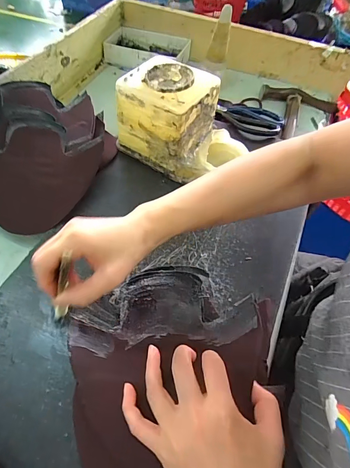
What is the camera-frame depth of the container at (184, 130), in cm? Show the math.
Opposite edges: (118, 147), (247, 148)
Actual span across the view ≈ 19.0 cm
Apparent span = √((247 − 118)² + (148 − 147)²) = 129 px
Focal length ≈ 300 px
Depth = focal length × actual span / apparent span = 300 × 19.0 / 129 = 44.2 cm
